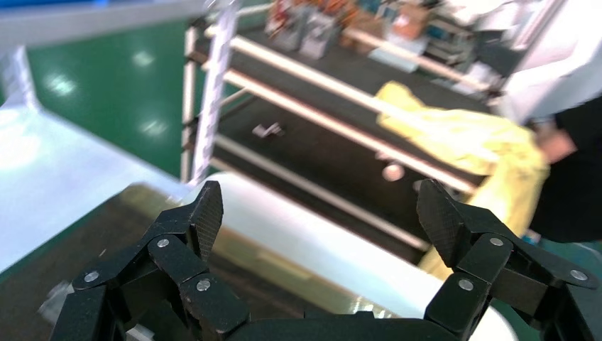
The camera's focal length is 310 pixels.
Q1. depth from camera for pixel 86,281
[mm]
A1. 90 millimeters.

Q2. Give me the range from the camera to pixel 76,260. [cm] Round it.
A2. 35 centimeters.

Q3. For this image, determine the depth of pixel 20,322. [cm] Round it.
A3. 30 centimeters.

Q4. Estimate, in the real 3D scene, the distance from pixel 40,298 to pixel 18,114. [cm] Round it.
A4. 47 centimeters.

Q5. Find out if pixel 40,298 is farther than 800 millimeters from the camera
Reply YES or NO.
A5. NO.

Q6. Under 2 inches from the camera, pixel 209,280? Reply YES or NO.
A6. NO.

